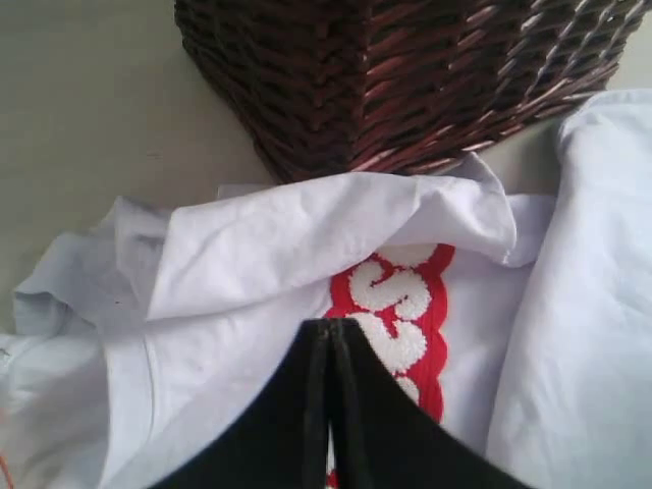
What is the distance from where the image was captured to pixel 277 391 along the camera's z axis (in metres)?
0.083

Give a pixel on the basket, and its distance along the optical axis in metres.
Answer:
[351,97], 0.242 metres

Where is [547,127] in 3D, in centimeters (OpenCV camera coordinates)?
(16.2, -6.8, 36.7)

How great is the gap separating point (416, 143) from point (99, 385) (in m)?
0.219

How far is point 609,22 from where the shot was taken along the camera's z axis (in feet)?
1.001

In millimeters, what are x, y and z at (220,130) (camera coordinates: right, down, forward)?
(-75, -66, 365)

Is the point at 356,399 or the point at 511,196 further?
the point at 511,196

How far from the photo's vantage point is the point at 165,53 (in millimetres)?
416

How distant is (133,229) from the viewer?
273 millimetres

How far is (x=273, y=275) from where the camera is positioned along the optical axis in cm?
24.7

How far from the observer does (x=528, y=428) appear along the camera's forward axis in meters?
0.247

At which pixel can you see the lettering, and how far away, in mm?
(392, 311), 284 mm

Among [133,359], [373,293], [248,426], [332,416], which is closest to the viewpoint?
[248,426]

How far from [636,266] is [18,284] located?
1.181 ft

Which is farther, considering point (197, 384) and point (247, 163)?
point (247, 163)

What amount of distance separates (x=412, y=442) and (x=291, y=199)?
0.200 m

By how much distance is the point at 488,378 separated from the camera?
26.3 cm

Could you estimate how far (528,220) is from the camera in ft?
1.032

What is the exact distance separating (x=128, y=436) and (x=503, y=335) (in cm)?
19.4
